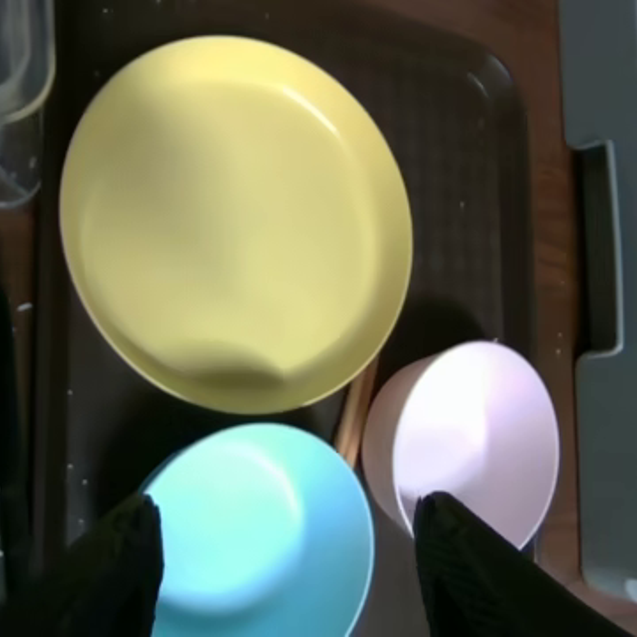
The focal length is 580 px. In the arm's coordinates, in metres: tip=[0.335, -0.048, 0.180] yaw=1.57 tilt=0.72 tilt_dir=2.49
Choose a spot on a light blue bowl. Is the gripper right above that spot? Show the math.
Light blue bowl: pixel (264, 529)
Going straight down, the gripper lands at: (88, 427)
Offset right in the picture ≈ 0.089 m
Offset up in the picture ≈ -0.056 m
Picture right, in the arm's axes = (cos(yaw), sin(yaw)) = (cos(1.57), sin(1.57)) = (0.001, 1.000)
Picture up, in the arm's axes = (-sin(yaw), cos(yaw)) = (-1.000, 0.001)
Move = offset right * picture right + offset up * picture up = 0.089 * (0.001, 1.000) + (-0.056) * (-1.000, 0.001) = (0.056, 0.089) m
Goal = tip + move = (0.335, -0.048) + (0.056, 0.089) = (0.391, 0.041) m
Length of the move = sqrt(0.056^2 + 0.089^2) = 0.105 m
Lined up (within 0.02 m)? 0.105 >= 0.02, so no
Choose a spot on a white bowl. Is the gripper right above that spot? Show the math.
White bowl: pixel (466, 434)
Going straight down, the gripper lands at: (88, 427)
Offset right in the picture ≈ 0.226 m
Offset up in the picture ≈ -0.013 m
Picture right, in the arm's axes = (cos(yaw), sin(yaw)) = (cos(1.57), sin(1.57)) = (0.001, 1.000)
Picture up, in the arm's axes = (-sin(yaw), cos(yaw)) = (-1.000, 0.001)
Move = offset right * picture right + offset up * picture up = 0.226 * (0.001, 1.000) + (-0.013) * (-1.000, 0.001) = (0.013, 0.226) m
Goal = tip + move = (0.335, -0.048) + (0.013, 0.226) = (0.348, 0.178) m
Length of the move = sqrt(0.013^2 + 0.226^2) = 0.226 m
Lined up (within 0.02 m)? 0.226 >= 0.02, so no
